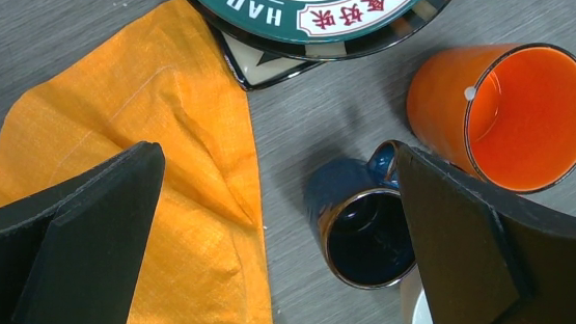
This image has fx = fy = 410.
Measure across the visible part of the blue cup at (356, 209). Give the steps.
True size ≈ 8.1 cm
Opposite edges: (350, 159), (367, 288)
Size in the image = √((367 − 350)² + (288 − 159)²) = 130 px
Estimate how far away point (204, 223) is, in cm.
25.4
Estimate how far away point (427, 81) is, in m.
0.283
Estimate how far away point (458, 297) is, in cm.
9.9
